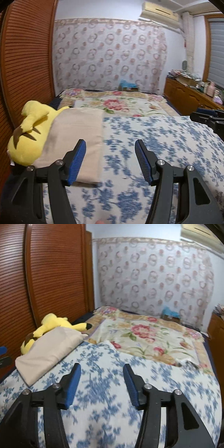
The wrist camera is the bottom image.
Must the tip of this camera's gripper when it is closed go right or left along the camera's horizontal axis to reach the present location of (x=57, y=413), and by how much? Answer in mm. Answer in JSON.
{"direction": "left", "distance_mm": 20}

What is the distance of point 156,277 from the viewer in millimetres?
1566

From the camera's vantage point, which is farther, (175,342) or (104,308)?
(104,308)

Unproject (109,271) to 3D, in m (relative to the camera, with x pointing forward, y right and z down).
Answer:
(1.833, -0.014, -1.295)

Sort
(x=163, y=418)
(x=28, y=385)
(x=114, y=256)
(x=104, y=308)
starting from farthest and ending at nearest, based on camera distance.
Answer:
(x=114, y=256), (x=104, y=308), (x=28, y=385), (x=163, y=418)

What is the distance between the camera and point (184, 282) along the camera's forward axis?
4.456 feet

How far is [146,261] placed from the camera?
4.841ft

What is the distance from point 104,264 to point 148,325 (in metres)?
1.57

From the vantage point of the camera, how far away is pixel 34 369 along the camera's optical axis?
0.776ft

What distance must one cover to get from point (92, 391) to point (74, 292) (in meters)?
1.08

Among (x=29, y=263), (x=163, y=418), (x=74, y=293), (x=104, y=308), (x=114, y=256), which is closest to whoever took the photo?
(x=163, y=418)

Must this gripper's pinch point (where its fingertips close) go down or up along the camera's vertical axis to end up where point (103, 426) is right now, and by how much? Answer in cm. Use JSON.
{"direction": "down", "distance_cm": 14.3}

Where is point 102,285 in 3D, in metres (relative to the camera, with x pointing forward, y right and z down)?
(2.070, -0.188, -1.062)

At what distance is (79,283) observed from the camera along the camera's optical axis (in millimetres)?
1066

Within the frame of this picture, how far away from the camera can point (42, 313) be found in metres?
0.75

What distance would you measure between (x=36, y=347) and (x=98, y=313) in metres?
1.06

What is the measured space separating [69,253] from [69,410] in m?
1.22

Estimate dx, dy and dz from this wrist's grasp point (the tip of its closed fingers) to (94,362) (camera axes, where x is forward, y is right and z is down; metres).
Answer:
(0.183, -0.039, 0.041)

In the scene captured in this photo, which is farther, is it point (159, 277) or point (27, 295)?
point (159, 277)

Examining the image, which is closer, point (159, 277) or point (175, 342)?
point (175, 342)

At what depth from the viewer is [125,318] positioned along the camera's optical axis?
4.228ft

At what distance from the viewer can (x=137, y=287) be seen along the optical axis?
1.80 meters

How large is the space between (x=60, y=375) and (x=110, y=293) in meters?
2.08

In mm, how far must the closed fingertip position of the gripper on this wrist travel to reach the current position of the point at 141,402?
75

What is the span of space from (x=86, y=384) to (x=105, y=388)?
5.0cm

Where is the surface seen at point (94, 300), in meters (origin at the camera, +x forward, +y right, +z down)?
(2.317, -0.389, -0.809)

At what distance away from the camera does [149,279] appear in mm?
1636
